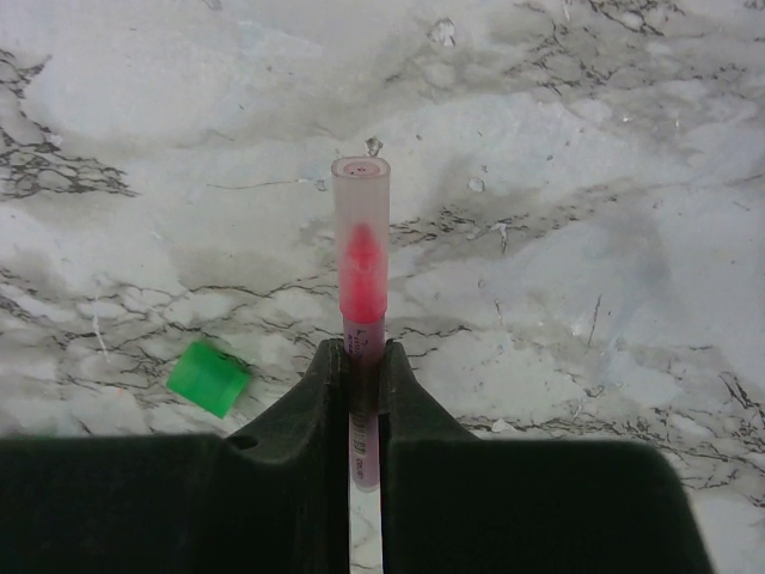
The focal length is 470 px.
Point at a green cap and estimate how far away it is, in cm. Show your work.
Position in the image: (206, 378)
Opposite edges: (180, 359), (238, 396)
Apparent size = sqrt((238 - 180)^2 + (396 - 359)^2) = 69 px
Physical size: about 3.1 cm
Distance from the camera = focal length * physical size / apparent size = 470 * 3.1 / 69 = 21.1 cm
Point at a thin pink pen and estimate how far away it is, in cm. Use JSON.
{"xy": [361, 401], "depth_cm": 13.3}
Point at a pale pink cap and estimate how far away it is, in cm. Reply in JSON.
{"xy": [361, 229], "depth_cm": 10.4}
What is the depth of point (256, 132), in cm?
18.0
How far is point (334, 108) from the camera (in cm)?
17.3
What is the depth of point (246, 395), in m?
0.225
